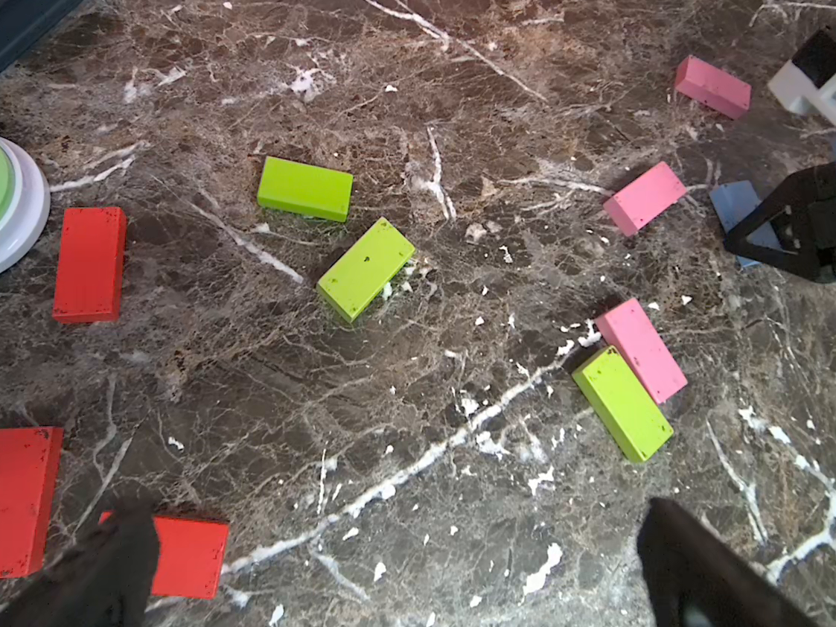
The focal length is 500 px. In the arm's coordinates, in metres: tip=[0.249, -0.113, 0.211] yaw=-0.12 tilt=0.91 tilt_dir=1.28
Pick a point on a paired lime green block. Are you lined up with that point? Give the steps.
Paired lime green block: at (618, 397)
Where the gripper would land if lowered straight down: (319, 499)
Gap right in the image ≈ 0.181 m
Gap up in the image ≈ 0.053 m
Image right, in the arm's axes = (cos(yaw), sin(yaw)) = (cos(-0.12), sin(-0.12)) = (0.993, -0.120)
Image up, in the arm's axes = (-sin(yaw), cos(yaw)) = (0.120, 0.993)
Move = gap right * image right + gap up * image up = 0.181 * (0.993, -0.120) + 0.053 * (0.120, 0.993) = (0.186, 0.031) m
Goal = tip + move = (0.249, -0.113) + (0.186, 0.031) = (0.435, -0.082) m
Distance to move = sqrt(0.186^2 + 0.031^2) = 0.189 m
Lined up (within 0.02 m)? 0.189 >= 0.02, so no
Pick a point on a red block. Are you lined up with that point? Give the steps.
Red block: at (3, 543)
Where the gripper would land if lowered straight down: (319, 499)
Gap right in the image ≈ -0.145 m
Gap up in the image ≈ -0.015 m
Image right, in the arm's axes = (cos(yaw), sin(yaw)) = (cos(-0.12), sin(-0.12)) = (0.993, -0.120)
Image up, in the arm's axes = (-sin(yaw), cos(yaw)) = (0.120, 0.993)
Move = gap right * image right + gap up * image up = -0.145 * (0.993, -0.120) + (-0.015) * (0.120, 0.993) = (-0.146, 0.003) m
Goal = tip + move = (0.249, -0.113) + (-0.146, 0.003) = (0.103, -0.110) m
Distance to move = sqrt((-0.146)^2 + 0.003^2) = 0.146 m
Lined up (within 0.02 m)? 0.146 >= 0.02, so no
